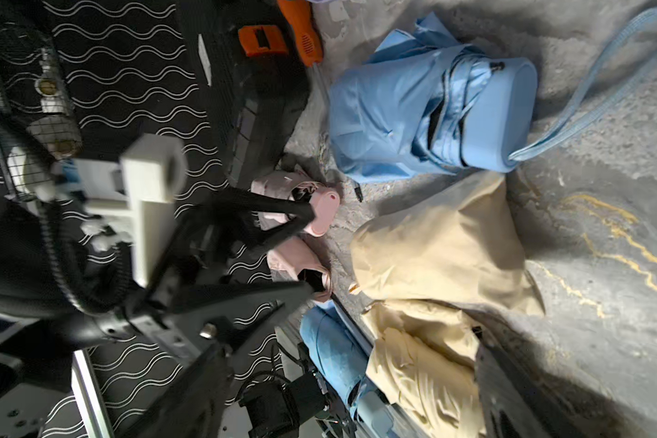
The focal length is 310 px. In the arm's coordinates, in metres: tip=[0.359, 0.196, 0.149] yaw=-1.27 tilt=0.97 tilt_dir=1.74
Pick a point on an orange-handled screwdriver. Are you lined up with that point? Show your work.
Orange-handled screwdriver: pixel (300, 14)
Where the gripper would land if it went straight down: (568, 230)
Offset right in the picture: about -0.274 m
Offset up in the picture: about 0.124 m
Picture right, in the arm's axes = (cos(yaw), sin(yaw)) = (cos(-1.27), sin(-1.27)) = (0.296, -0.955)
Picture up, in the arm's axes = (-sin(yaw), cos(yaw)) = (0.955, 0.296)
Move = offset right * picture right + offset up * picture up = -0.274 * (0.296, -0.955) + 0.124 * (0.955, 0.296) = (0.037, 0.298) m
New position = tip + move = (0.359, 0.196) + (0.037, 0.298) = (0.396, 0.494) m
Distance to move = sqrt(0.037^2 + 0.298^2) = 0.300 m
Lined up (within 0.02 m)? 0.300 >= 0.02, so no
